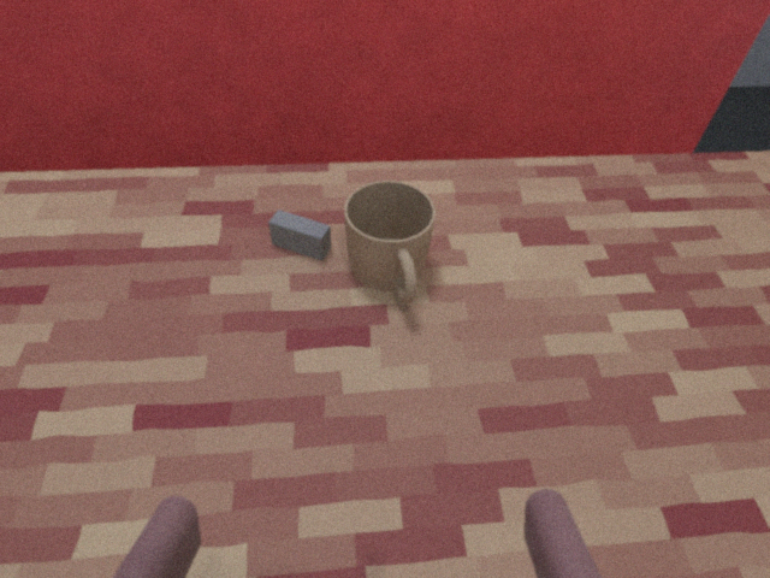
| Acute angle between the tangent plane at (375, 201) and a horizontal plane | 88° |
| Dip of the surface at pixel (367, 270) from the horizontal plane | 85° |
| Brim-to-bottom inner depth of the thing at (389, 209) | 6.6cm |
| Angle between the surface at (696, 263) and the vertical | 90° |
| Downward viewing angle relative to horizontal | 50° |
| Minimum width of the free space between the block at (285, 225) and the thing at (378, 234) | 1.9cm |
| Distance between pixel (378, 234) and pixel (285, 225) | 9.2cm |
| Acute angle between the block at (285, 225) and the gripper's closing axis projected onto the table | 22° |
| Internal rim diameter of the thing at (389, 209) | 7.5cm |
